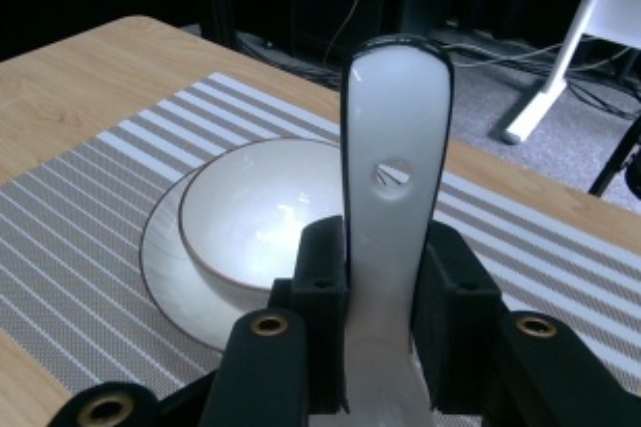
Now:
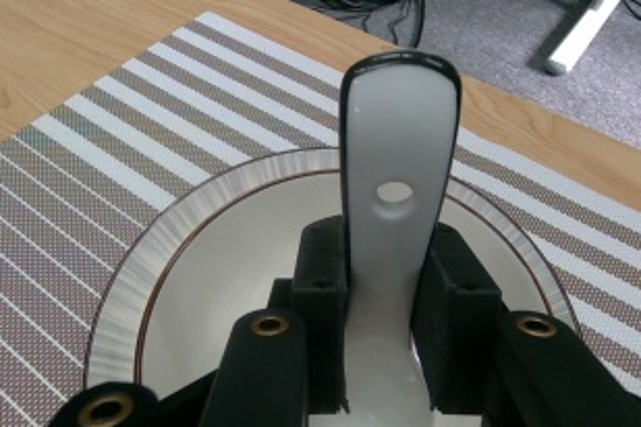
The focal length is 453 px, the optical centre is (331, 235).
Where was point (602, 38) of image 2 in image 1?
[552, 115]
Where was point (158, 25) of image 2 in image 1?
[182, 80]
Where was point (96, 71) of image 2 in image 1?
[139, 107]
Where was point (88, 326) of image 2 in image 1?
[134, 246]
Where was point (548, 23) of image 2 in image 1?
[506, 103]
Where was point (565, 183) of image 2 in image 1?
[451, 177]
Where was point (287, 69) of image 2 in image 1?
[270, 108]
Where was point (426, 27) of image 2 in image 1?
hidden
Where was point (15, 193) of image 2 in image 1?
[86, 175]
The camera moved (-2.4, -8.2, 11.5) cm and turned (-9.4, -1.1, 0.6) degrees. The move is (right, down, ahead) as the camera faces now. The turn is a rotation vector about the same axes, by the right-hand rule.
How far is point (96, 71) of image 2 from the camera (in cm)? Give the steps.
Match in image 1: (139, 107)
Lens distortion: small
Without the rotation = (139, 107) rotated by (9.4, 1.1, -0.6) degrees = (136, 26)
Disparity in y = 26 - 71 = -45 px
Pixels from centre = 26 - 235 = -209 px
Depth = (focal length * move down - pixels from centre * move ahead) / disparity = (453 * (-8.2) - (-209) * 11.5) / (-45) = (-3714.6 - (-2403.5)) / (-45) = -1311.1 / (-45) = 29.1 cm
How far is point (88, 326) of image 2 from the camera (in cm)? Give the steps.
Match in image 1: (134, 246)
Lens distortion: small
Without the rotation = (134, 246) rotated by (9.4, 1.1, -0.6) degrees = (142, 174)
Disparity in y = 174 - 326 = -152 px
Pixels from centre = 174 - 235 = -61 px
Depth = (focal length * move down - pixels from centre * move ahead) / disparity = (453 * (-8.2) - (-61) * 11.5) / (-152) = (-3714.6 - (-701.5)) / (-152) = -3013.1 / (-152) = 19.8 cm
